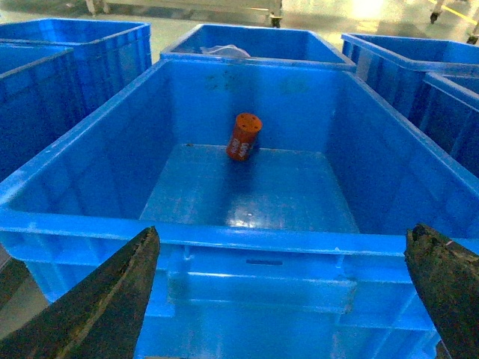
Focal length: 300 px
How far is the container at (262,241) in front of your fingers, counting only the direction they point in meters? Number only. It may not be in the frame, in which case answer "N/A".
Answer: 0.045
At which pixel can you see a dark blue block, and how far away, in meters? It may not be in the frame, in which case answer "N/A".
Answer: N/A
